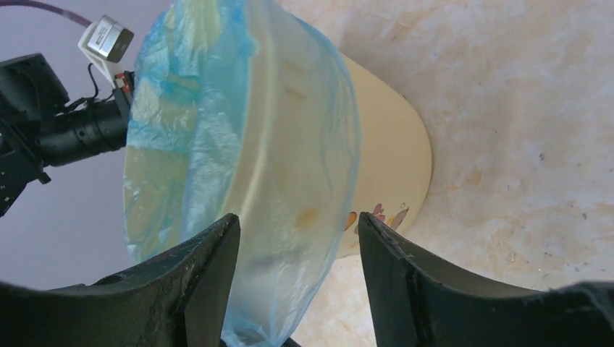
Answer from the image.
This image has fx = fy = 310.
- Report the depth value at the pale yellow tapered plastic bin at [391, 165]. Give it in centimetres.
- around 26.5 centimeters
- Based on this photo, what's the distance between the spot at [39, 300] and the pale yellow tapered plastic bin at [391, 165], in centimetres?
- around 25.0 centimeters
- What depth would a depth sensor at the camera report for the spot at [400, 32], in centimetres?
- around 39.0 centimeters
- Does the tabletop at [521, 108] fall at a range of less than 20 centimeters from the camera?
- nope
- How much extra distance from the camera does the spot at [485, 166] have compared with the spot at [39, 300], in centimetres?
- around 26.1 centimeters
